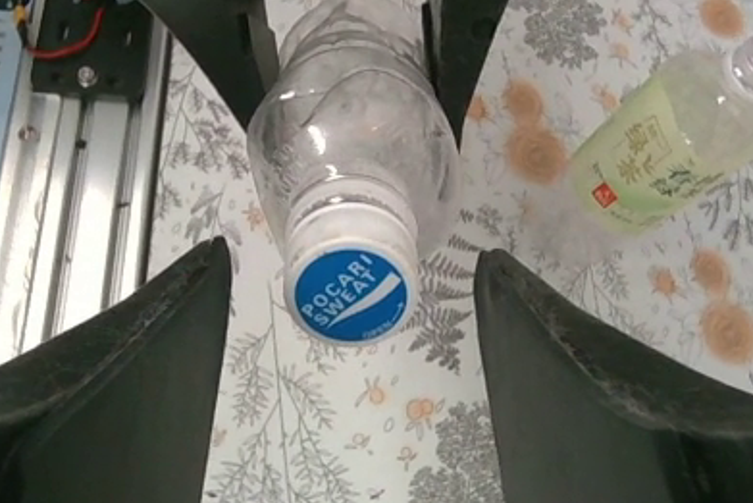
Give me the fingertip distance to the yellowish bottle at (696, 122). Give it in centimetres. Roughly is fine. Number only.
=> 26
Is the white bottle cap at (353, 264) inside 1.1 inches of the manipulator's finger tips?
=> Yes.
